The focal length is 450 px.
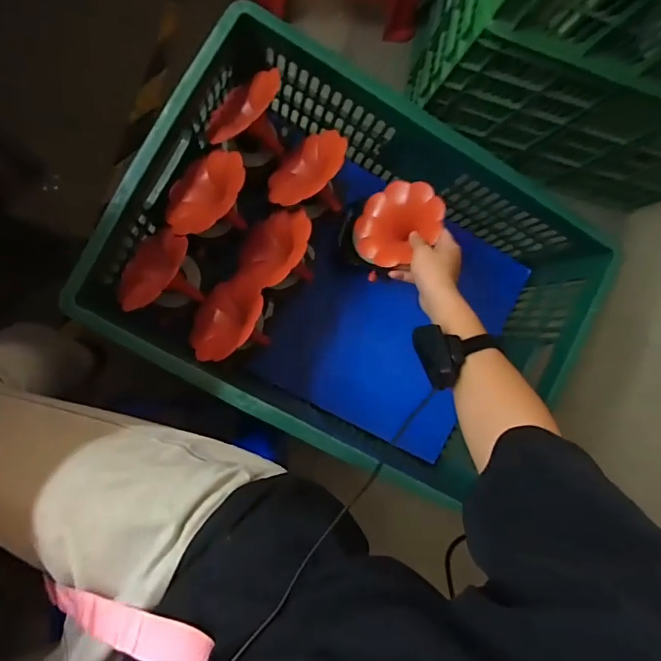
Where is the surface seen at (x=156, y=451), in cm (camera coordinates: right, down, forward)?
(-16.8, 11.7, 43.5)

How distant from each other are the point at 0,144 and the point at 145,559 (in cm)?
79.9

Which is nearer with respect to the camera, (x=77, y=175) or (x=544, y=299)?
(x=544, y=299)

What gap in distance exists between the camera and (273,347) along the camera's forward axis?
0.739 meters

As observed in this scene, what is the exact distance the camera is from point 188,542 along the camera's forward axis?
40.1 cm

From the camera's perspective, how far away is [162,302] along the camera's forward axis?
0.641 m

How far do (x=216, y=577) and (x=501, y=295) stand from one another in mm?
683

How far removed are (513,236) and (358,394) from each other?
380 millimetres

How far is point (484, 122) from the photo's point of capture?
0.889 m

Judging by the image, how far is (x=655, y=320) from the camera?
1.185m

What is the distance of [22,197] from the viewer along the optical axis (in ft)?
2.817

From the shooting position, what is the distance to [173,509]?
0.405 meters

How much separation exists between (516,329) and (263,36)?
631 mm

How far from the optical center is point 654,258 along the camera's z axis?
1204 mm

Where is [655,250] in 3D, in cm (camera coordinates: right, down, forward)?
(85.5, -21.2, 120.1)

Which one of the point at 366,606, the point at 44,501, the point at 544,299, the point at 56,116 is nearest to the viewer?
the point at 366,606

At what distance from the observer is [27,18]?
778 mm

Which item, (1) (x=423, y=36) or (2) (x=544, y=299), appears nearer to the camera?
(2) (x=544, y=299)

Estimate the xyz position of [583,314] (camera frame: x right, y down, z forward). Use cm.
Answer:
(37.0, -2.4, 66.6)

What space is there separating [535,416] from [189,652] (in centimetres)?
34.9

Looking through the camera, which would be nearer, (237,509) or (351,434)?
(237,509)

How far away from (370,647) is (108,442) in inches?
11.84

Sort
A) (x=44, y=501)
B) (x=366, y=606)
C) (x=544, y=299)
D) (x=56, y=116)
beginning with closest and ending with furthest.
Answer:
(x=366, y=606) < (x=44, y=501) < (x=544, y=299) < (x=56, y=116)
